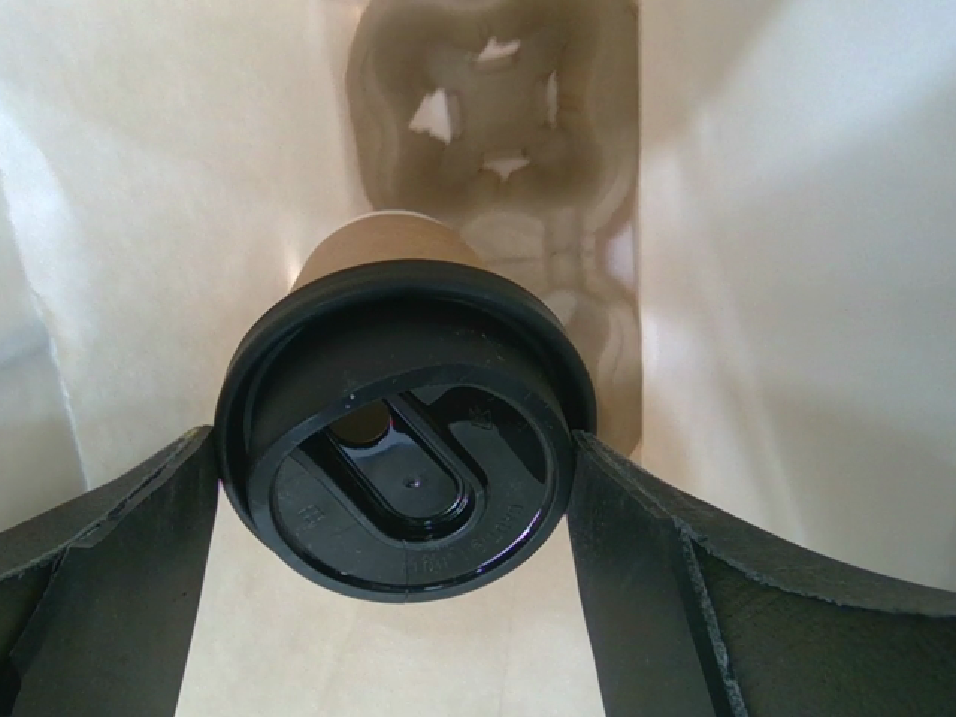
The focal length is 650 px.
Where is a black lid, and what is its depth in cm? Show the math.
Location: (405, 402)
Edge pixels: (231, 367), (569, 486)
Size in the image = √((569 − 231)² + (486 − 367)²) = 358 px
True size ≈ 7.4 cm
Depth = focal length × true size ÷ size in the image = 650 × 7.4 ÷ 358 = 13.4 cm
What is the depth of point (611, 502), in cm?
11.2
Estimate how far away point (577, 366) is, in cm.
13.4
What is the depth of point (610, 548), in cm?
11.1
